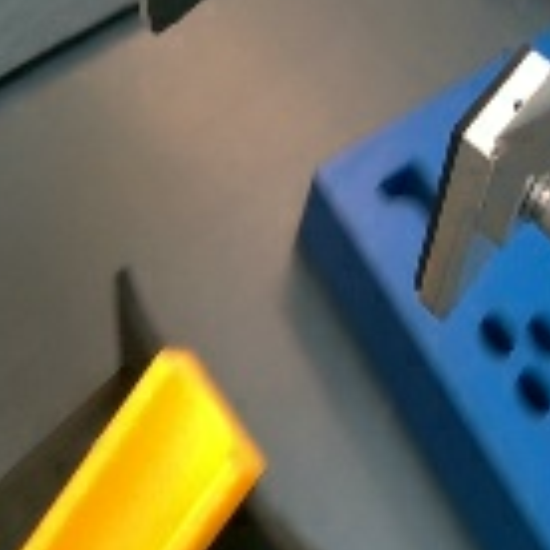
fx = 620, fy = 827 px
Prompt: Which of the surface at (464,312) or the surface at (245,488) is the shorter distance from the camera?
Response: The surface at (245,488).

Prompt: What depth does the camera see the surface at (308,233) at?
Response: 14.1 in.

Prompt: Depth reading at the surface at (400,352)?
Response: 12.5 in.

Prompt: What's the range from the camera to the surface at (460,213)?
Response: 4.7 in.

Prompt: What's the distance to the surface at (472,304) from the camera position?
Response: 12.4 in.

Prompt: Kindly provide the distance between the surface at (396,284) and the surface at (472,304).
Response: 1.6 in.

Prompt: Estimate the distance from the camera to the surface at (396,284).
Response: 12.3 in.

